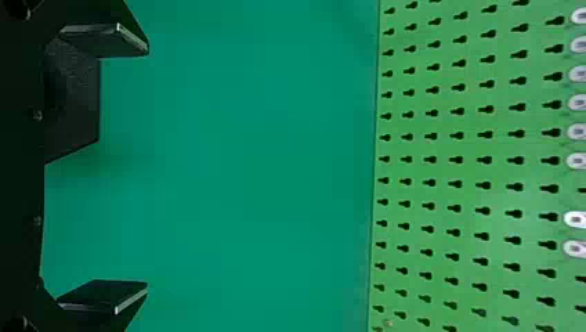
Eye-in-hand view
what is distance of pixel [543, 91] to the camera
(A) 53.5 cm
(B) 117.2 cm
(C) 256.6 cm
(A) 53.5 cm
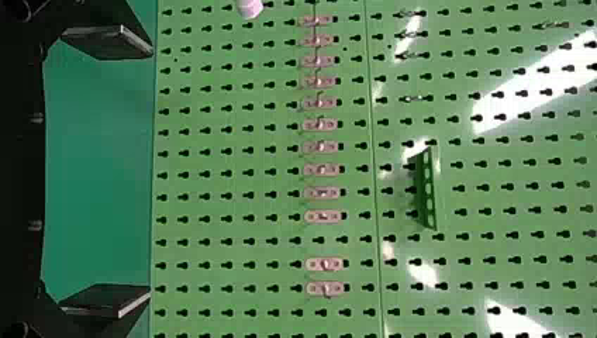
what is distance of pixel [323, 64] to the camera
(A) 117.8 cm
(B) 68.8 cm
(B) 68.8 cm
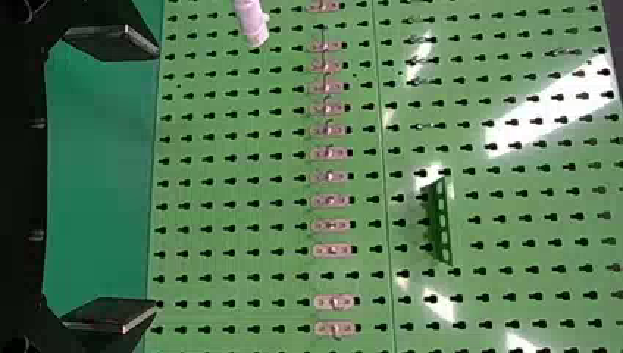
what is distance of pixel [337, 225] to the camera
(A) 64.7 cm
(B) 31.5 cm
(A) 64.7 cm
